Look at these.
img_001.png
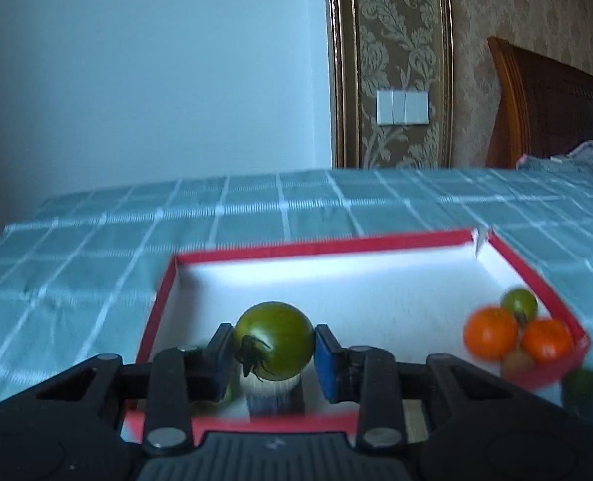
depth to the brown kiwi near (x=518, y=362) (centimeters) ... 20.6
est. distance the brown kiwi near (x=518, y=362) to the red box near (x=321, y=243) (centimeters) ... 20.6
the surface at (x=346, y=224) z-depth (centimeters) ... 46.5
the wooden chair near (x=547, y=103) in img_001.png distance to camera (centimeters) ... 107.5
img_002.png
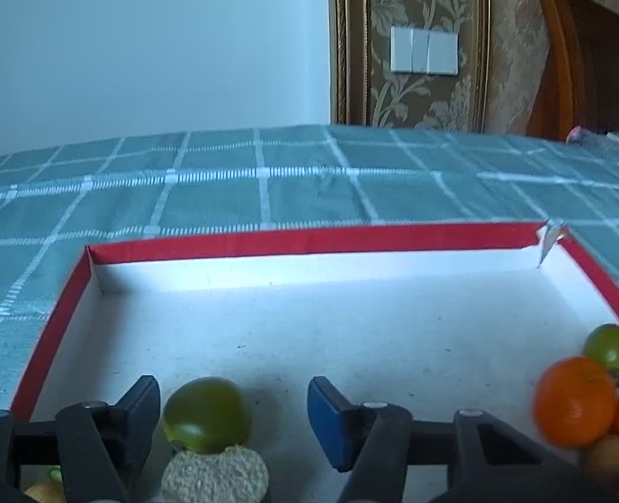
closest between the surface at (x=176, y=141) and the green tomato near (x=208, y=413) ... green tomato near (x=208, y=413)
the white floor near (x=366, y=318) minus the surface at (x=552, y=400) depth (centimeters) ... 7.9
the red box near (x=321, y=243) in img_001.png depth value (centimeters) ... 34.8
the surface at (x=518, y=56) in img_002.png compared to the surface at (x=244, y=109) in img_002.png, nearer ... surface at (x=244, y=109) in img_002.png
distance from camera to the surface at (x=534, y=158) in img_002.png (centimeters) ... 55.0
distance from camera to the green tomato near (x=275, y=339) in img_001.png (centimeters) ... 13.0
